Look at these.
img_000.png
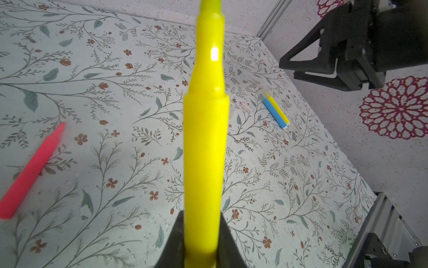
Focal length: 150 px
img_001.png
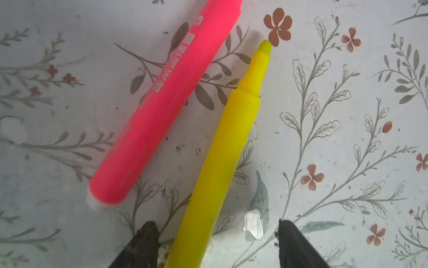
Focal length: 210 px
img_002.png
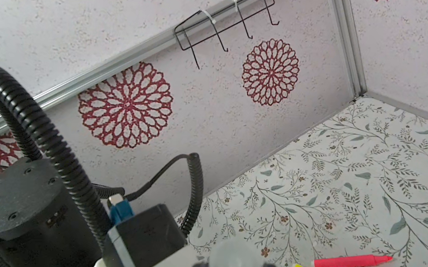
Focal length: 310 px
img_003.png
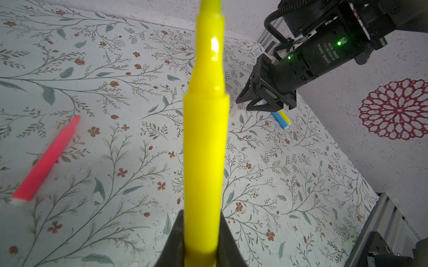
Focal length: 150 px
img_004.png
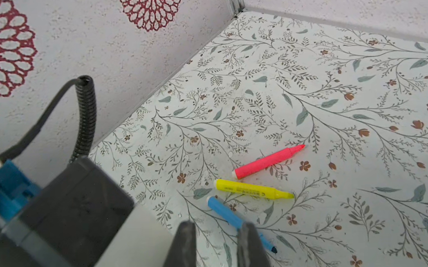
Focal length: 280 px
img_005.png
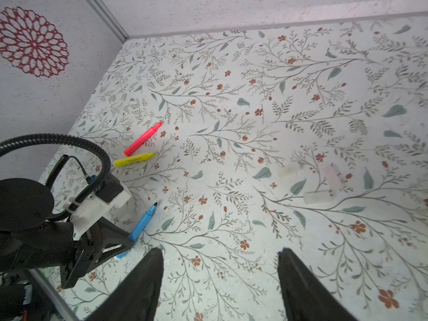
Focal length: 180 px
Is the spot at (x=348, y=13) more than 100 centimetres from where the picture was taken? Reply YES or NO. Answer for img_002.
NO.
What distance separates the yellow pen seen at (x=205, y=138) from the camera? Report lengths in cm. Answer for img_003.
4.8 centimetres.
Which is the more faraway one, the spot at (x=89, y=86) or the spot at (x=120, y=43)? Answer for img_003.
The spot at (x=120, y=43).
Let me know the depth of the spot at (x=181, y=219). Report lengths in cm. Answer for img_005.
34.8 centimetres.
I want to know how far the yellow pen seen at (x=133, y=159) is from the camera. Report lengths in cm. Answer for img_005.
44.0 centimetres.
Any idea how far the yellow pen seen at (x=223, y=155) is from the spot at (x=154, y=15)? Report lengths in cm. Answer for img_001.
6.5 centimetres.
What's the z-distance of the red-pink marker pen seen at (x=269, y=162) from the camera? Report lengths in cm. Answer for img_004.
44.7 centimetres.
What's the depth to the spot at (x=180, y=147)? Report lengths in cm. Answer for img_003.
28.9 centimetres.
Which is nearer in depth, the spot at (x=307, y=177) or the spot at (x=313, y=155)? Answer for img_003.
The spot at (x=307, y=177).
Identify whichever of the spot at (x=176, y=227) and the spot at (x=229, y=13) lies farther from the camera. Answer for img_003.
The spot at (x=229, y=13).
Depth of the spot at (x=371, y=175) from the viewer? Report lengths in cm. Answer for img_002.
60.4 centimetres.
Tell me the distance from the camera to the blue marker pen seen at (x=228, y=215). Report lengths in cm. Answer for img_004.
41.8 centimetres.
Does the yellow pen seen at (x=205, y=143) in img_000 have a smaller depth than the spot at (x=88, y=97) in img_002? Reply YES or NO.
YES.
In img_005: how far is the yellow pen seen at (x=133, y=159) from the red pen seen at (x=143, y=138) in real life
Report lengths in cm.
5.2 centimetres.
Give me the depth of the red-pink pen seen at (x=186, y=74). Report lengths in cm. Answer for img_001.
8.5 centimetres.
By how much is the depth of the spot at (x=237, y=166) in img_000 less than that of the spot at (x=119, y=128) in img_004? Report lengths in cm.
31.0 centimetres.
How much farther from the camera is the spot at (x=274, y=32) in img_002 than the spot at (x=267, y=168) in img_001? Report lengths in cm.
64.9 centimetres.
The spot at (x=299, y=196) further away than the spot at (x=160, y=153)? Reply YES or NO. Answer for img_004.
NO.
